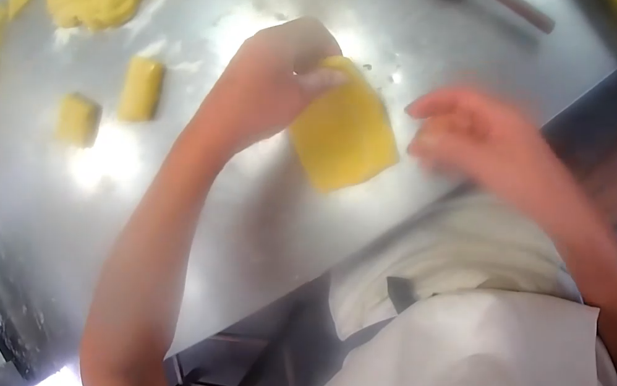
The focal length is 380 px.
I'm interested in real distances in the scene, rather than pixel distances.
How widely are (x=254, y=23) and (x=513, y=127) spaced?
302mm

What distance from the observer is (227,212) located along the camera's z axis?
0.45 m

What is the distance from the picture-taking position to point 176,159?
27.3 centimetres

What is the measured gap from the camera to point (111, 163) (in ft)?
1.61

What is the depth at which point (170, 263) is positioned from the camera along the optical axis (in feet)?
1.00

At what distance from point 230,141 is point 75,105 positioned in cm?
38.4

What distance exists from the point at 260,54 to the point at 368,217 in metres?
0.21

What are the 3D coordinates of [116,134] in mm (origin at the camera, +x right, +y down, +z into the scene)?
(-270, -77, 481)

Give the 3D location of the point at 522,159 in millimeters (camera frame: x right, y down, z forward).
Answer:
(155, -23, 244)

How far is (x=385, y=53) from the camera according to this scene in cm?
38.3

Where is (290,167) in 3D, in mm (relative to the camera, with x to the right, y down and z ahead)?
(-19, -28, 413)

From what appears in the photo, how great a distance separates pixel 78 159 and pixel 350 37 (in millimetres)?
434

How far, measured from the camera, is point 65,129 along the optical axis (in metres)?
0.51

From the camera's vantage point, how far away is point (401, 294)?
0.39 meters

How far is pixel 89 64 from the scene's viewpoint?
18.67 inches

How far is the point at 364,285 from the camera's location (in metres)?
0.48
